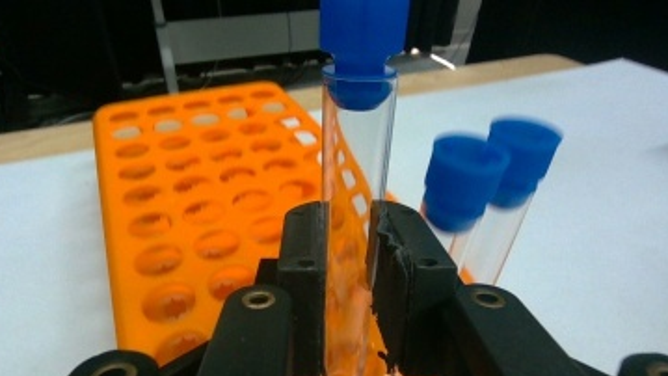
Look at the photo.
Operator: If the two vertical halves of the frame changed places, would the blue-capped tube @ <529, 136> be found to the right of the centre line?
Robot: no
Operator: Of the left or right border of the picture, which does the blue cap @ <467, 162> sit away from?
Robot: left
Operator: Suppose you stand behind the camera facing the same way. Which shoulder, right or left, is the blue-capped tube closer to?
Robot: right
